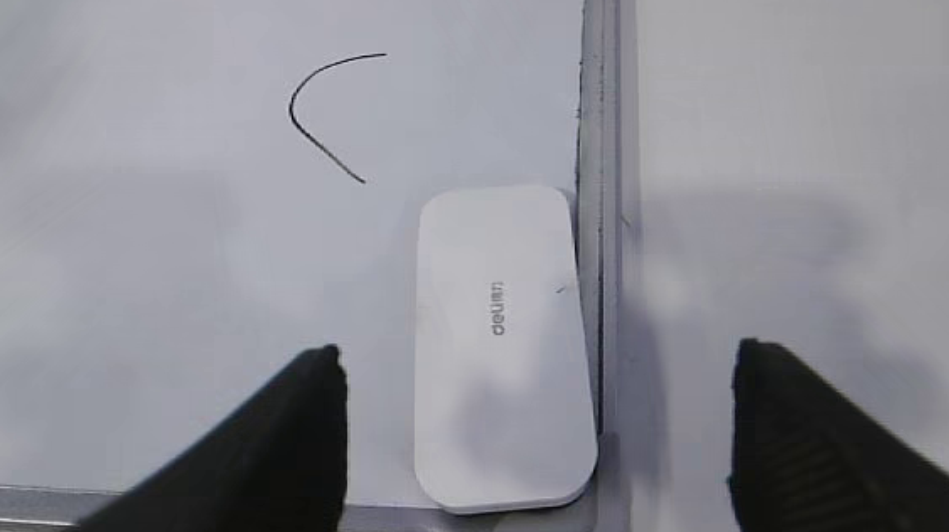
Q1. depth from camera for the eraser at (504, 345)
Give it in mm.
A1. 301 mm.

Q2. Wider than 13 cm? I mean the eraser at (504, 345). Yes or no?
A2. No.

